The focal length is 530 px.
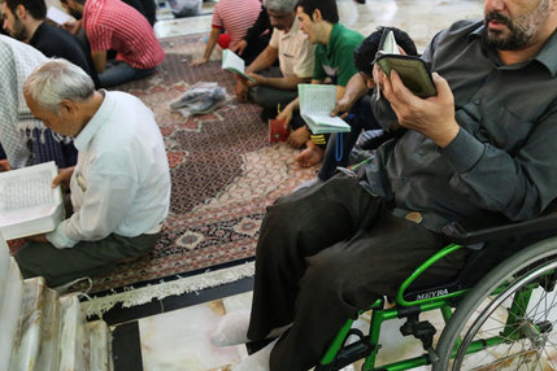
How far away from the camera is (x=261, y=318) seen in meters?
1.73

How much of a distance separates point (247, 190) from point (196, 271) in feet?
2.48

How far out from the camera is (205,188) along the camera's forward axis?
10.4 feet

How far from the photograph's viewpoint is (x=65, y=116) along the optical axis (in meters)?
2.09

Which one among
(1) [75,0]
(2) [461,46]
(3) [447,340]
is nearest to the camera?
(3) [447,340]

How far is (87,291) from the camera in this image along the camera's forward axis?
2390mm

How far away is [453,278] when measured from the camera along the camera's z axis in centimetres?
148

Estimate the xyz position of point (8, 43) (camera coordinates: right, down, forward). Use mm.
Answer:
(-1318, -699, 2696)

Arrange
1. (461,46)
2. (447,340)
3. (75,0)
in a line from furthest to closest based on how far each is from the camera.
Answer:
(75,0), (461,46), (447,340)

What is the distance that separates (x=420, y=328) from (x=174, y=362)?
0.98 metres

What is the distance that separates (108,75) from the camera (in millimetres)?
4702

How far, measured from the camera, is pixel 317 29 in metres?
3.00

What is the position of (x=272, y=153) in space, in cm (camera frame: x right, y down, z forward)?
(-4, -21, 349)

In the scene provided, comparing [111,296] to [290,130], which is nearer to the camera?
[111,296]

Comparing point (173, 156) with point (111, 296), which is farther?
point (173, 156)

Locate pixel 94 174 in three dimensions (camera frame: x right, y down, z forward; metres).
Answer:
(-0.71, -0.04, 2.12)

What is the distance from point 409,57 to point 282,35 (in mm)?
2785

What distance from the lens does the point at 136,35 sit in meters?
4.61

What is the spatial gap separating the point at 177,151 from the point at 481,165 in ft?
8.56

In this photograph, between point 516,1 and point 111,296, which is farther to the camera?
point 111,296

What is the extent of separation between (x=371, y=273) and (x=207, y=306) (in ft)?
3.47

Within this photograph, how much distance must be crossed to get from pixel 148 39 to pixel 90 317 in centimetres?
308

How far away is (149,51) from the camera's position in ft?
15.6
